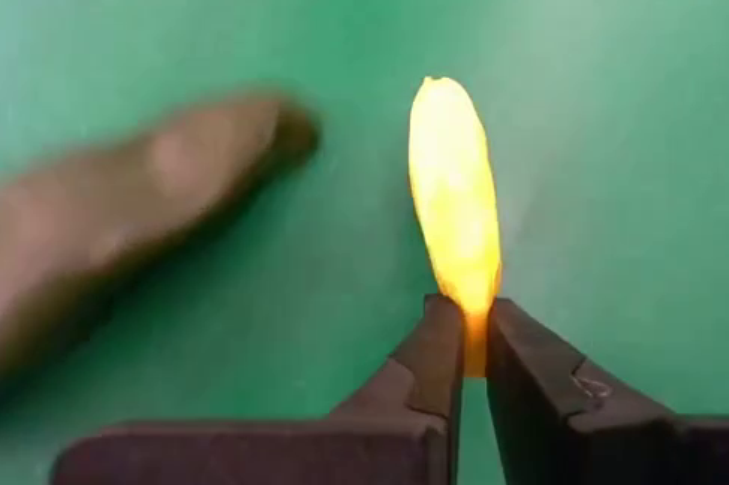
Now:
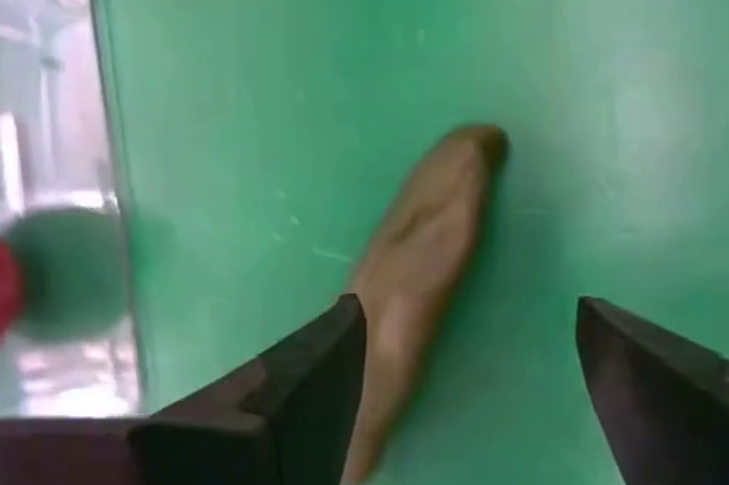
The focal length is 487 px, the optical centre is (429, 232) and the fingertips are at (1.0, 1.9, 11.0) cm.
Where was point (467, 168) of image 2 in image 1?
[256, 137]
